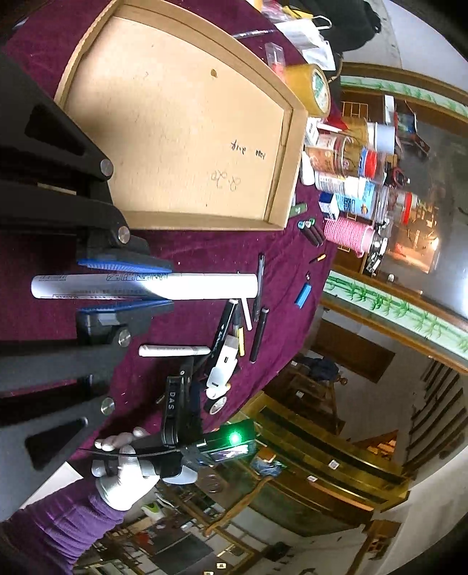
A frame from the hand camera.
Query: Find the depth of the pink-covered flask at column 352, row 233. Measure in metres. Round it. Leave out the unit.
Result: 0.50
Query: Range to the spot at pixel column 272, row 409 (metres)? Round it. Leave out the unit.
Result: 2.09
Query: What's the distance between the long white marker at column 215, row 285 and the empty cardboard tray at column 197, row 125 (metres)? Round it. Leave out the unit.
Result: 0.17
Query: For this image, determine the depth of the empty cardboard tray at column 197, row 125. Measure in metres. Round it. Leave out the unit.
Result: 0.18
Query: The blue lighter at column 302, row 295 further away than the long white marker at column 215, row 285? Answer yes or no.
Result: yes
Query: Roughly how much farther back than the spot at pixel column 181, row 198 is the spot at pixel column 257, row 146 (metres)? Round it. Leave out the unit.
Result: 0.05
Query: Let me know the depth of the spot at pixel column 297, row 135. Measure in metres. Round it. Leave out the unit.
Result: 0.26
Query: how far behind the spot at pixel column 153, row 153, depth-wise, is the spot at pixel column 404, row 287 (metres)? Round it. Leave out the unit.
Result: 0.87
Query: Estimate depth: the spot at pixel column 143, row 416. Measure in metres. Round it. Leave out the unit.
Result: 0.28
